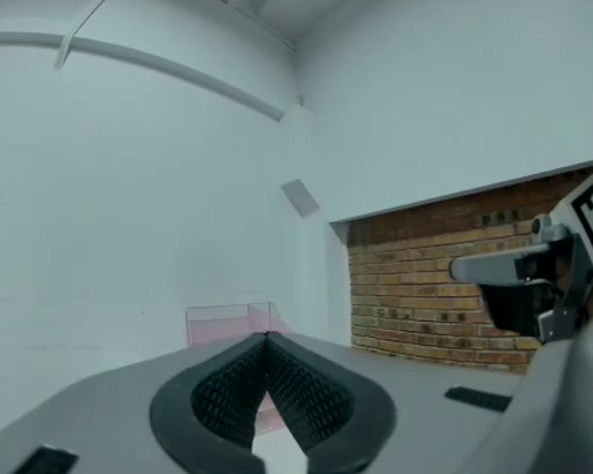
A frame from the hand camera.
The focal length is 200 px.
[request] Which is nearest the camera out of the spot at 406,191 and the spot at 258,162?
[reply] spot at 406,191
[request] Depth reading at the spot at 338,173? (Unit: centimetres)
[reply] 108.1
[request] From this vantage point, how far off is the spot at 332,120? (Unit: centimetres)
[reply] 111.9
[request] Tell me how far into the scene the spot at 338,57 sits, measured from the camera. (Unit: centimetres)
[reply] 109.5
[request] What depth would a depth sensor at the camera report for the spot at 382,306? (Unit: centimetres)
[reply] 100.7
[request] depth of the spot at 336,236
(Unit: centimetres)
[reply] 114.4
